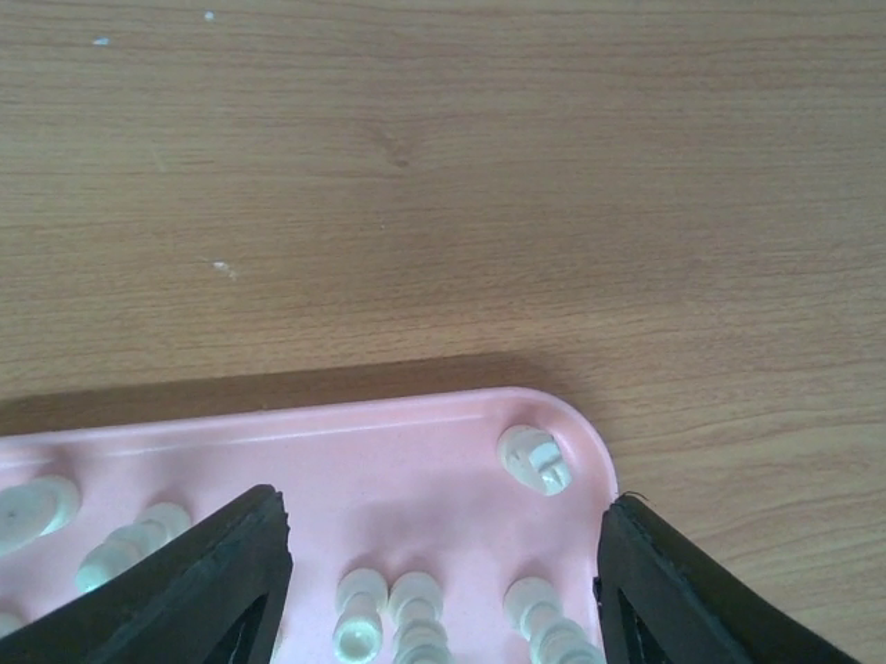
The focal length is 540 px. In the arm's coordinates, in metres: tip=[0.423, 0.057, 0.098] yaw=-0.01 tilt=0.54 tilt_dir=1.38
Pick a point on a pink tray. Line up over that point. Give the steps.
Pink tray: at (395, 484)
Where the gripper would land: (424, 454)
Offset right in the picture ≈ -0.009 m
Offset up in the picture ≈ -0.009 m
Picture right, in the arm's axes = (cos(yaw), sin(yaw)) = (cos(-0.01), sin(-0.01)) = (1.000, -0.010)
Picture up, in the arm's axes = (-sin(yaw), cos(yaw)) = (0.010, 1.000)
Move = offset right · picture right + offset up · picture up = -0.009 · (1.000, -0.010) + (-0.009) · (0.010, 1.000) = (-0.009, -0.009) m
Goal = tip + move = (0.423, 0.057) + (-0.009, -0.009) = (0.414, 0.048) m
Length of the move = √((-0.009)² + (-0.009)²) = 0.013 m
Lined up already (within 0.02 m)? 0.013 < 0.02, so yes
